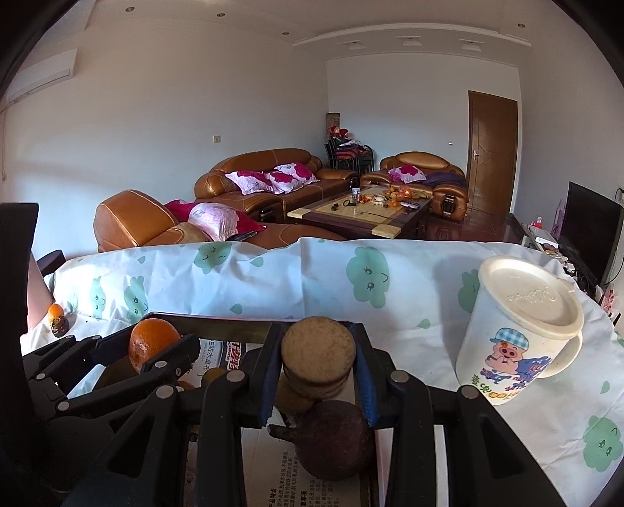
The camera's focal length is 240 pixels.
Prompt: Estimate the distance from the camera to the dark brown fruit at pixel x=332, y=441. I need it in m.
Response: 0.10m

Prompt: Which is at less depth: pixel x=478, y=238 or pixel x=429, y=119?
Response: pixel x=478, y=238

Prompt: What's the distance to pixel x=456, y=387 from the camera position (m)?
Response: 0.16m

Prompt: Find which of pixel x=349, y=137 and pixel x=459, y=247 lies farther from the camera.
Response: pixel x=349, y=137

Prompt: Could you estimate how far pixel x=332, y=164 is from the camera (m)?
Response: 3.79m

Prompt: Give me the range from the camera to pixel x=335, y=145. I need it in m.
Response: 3.71m

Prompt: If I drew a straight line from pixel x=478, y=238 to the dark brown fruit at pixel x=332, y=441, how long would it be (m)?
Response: 3.07m

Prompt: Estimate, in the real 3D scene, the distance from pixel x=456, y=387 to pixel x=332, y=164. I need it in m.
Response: 4.09m

